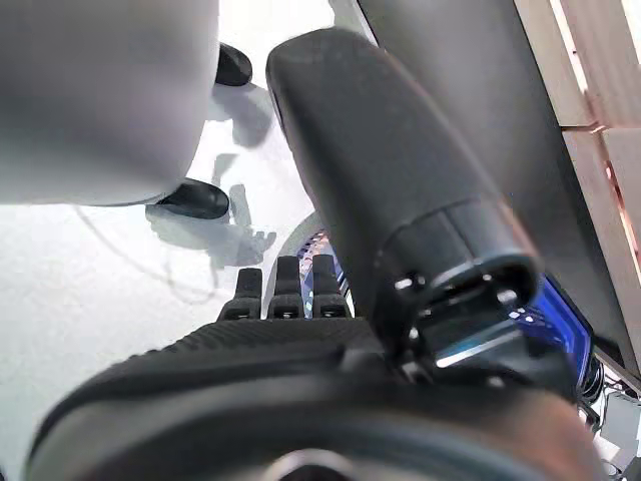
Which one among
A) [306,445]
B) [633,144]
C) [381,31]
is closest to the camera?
[306,445]

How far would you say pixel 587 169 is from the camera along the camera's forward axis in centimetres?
35.1

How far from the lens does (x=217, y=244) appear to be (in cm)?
58.8

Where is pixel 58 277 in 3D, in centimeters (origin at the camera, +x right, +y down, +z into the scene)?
(-43.4, 7.3, 50.6)

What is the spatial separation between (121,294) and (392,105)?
61.1 centimetres

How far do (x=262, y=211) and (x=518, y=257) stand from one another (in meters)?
0.579

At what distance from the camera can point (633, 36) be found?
0.782ft

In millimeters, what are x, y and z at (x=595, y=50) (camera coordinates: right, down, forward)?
(252, -167, 271)

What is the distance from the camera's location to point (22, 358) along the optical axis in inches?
19.52

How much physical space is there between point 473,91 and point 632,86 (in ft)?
0.700

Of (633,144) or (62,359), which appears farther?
(62,359)

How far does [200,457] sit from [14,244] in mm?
641

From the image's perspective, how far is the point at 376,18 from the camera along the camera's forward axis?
56.2 cm

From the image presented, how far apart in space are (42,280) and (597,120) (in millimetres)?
789

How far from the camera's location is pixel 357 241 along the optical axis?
6.5 cm

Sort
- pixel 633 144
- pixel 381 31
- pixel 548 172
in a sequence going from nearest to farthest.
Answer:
pixel 633 144 < pixel 548 172 < pixel 381 31

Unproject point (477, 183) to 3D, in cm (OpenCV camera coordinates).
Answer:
(3.2, -1.0, 6.1)

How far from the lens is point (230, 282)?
60.3 centimetres

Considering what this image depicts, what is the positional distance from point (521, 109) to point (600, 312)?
13.04 inches

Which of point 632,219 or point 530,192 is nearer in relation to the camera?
point 632,219

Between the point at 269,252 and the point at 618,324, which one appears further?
the point at 269,252

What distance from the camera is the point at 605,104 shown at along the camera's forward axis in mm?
290

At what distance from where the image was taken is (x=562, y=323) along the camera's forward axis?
475 millimetres
